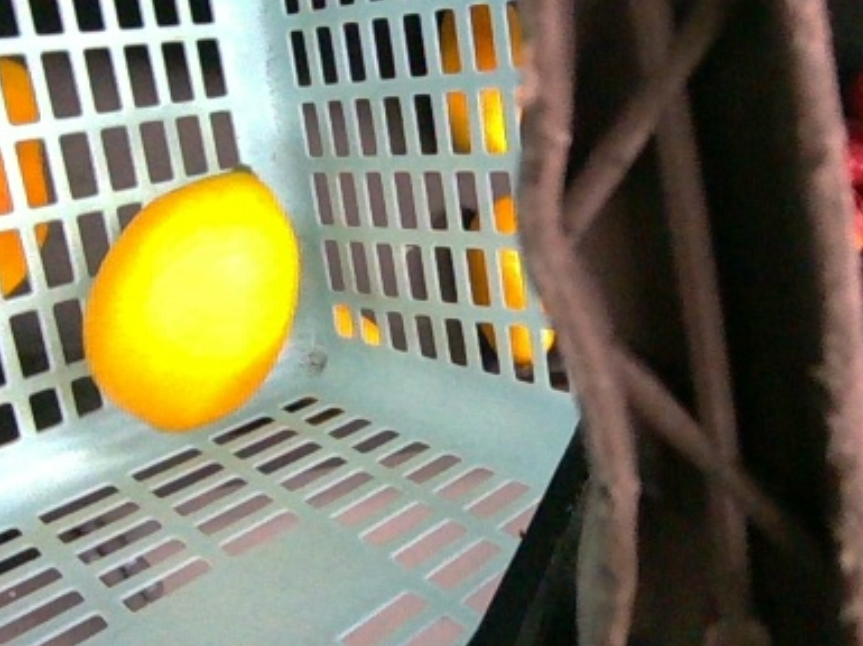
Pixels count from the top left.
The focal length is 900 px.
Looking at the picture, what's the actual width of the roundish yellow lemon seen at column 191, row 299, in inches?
2.6
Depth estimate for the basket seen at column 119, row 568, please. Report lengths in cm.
26.4
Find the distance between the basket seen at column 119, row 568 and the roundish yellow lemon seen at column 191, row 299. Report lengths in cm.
8.2
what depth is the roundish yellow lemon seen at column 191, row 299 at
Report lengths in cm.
27.8
